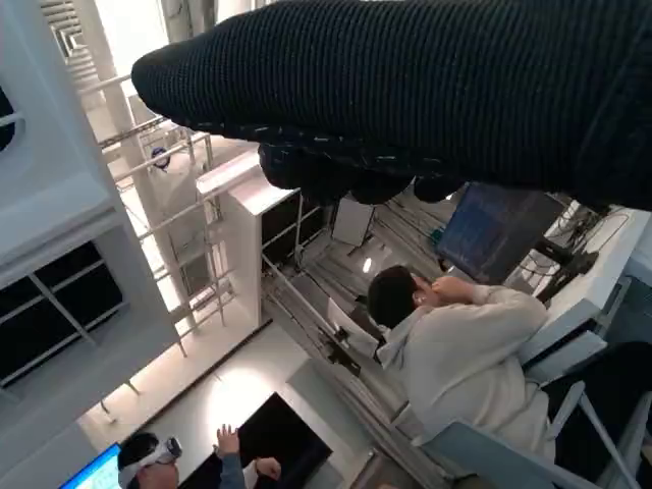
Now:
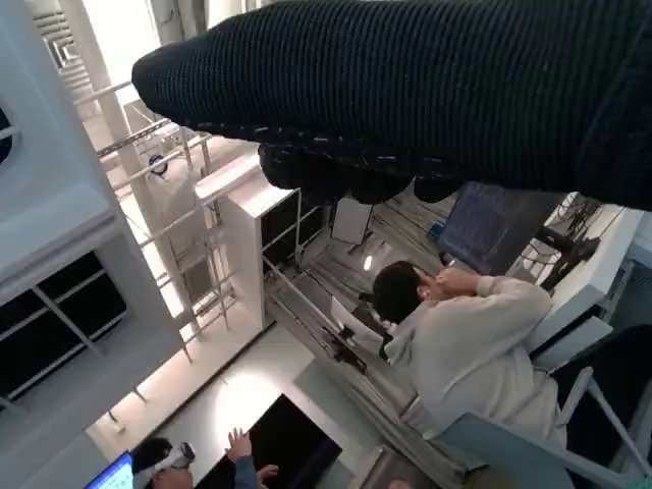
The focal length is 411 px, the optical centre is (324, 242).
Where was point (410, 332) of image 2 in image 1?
[403, 337]
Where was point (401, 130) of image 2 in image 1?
on the gripper
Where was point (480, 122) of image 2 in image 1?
on the gripper
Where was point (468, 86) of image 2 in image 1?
on the gripper
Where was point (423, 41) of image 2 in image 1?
on the gripper
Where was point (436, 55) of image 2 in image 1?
on the gripper
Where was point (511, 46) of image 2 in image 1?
on the gripper
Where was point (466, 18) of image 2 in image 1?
on the gripper
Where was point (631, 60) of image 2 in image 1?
on the gripper
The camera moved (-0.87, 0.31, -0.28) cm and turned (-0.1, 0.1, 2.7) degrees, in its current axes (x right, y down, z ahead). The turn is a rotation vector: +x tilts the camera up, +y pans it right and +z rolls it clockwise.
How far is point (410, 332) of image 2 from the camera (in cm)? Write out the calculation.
Match in image 1: (403, 337)
Lens distortion: small
Corrected for the turn = (403, 337) rotated by (0.1, -0.1, -2.7) degrees = (407, 332)
Disparity in x = 407 − 410 = -3 px, too small to triangulate
Depth by eye ≈ 119.1 cm
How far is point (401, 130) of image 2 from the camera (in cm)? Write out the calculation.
Match in image 1: it moves with the camera, so can't triangulate
Depth by eye ≈ 6.4 cm
